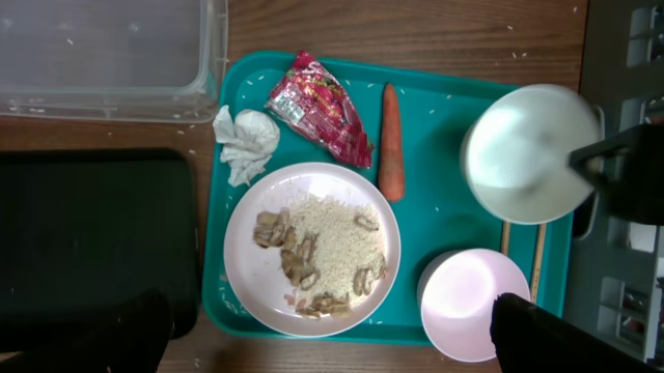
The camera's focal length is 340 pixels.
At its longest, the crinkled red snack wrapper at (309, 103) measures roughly 106 millimeters.
